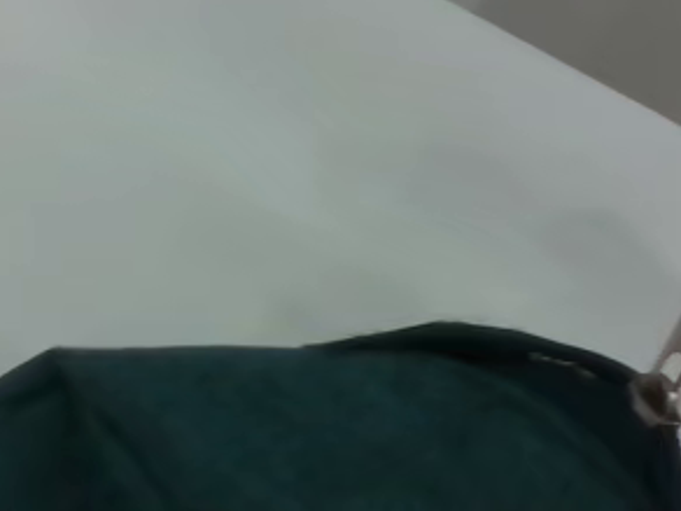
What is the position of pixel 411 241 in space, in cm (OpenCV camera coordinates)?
(2.9, -0.6, 58.9)

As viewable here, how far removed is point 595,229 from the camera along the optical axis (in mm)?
646

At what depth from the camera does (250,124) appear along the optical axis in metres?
0.611

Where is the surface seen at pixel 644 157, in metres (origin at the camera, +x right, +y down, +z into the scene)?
(0.145, -0.047, 0.710)

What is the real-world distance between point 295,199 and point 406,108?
0.353 feet

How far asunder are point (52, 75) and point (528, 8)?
1.114 m

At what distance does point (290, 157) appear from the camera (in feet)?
1.980

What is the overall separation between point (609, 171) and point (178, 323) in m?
0.271

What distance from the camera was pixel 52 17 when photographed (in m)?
0.616

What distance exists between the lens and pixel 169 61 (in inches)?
24.60

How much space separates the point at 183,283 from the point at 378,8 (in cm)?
26.8

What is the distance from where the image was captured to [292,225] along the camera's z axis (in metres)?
0.568

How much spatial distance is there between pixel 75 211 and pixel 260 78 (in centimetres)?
14.8

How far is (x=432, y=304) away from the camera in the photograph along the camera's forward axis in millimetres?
561

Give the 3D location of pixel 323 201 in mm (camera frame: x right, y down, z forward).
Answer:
(-7, -22, 588)

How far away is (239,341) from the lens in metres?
0.503

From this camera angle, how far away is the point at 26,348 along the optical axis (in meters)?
0.461
